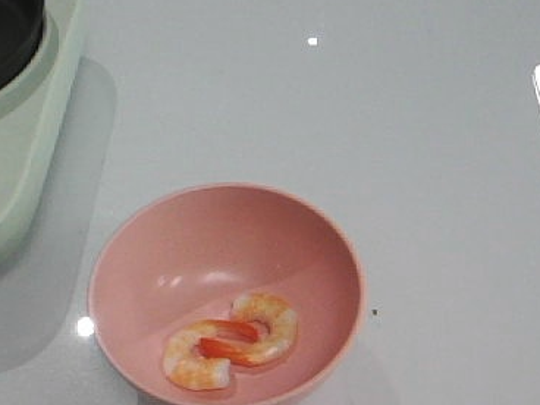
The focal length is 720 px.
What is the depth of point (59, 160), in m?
0.484
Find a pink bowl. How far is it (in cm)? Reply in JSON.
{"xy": [210, 244], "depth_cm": 40.6}
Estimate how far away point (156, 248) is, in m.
0.392
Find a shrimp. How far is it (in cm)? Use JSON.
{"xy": [269, 310], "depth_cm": 40.1}
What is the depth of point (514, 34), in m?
0.556
